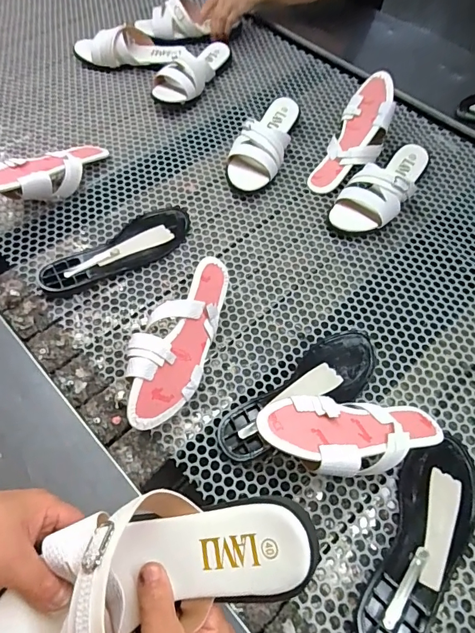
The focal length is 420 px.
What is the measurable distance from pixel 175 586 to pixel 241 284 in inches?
16.84

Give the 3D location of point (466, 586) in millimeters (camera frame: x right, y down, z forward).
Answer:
(250, 294, 454)

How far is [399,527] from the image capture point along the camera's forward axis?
479mm

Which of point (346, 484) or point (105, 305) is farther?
point (105, 305)

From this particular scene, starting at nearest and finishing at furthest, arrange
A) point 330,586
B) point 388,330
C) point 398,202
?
1. point 330,586
2. point 388,330
3. point 398,202

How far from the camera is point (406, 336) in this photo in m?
0.610

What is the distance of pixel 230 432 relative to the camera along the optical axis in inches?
20.86

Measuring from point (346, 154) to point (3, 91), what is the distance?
734mm

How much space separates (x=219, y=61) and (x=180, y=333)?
68.8cm

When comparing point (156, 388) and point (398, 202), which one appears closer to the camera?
point (156, 388)

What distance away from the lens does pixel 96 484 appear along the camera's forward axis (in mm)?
461

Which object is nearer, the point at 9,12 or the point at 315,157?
the point at 315,157

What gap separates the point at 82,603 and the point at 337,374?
40.2cm

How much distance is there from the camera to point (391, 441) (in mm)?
473

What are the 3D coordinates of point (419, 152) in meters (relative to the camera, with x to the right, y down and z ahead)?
(0.325, -0.293, 0.743)

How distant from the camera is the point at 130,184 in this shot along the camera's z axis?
755 millimetres

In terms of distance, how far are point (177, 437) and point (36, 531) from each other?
0.224m

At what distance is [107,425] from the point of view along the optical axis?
1.736ft

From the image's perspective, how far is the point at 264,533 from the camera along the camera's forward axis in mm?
292

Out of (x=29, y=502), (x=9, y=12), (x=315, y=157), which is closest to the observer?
(x=29, y=502)

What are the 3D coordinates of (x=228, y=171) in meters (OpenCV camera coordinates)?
(-0.016, -0.260, 0.749)

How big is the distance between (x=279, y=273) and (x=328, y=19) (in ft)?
2.645

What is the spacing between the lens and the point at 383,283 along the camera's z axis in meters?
0.651
